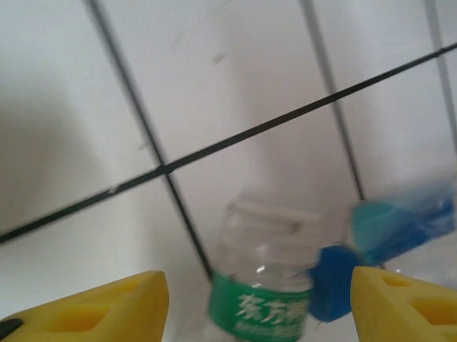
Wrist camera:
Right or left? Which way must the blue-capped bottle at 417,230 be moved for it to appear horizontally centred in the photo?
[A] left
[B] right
A
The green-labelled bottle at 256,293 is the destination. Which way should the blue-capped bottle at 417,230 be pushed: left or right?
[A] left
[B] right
A
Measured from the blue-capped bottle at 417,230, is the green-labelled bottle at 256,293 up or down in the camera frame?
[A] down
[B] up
A
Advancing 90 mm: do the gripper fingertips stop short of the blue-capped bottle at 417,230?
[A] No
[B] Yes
A
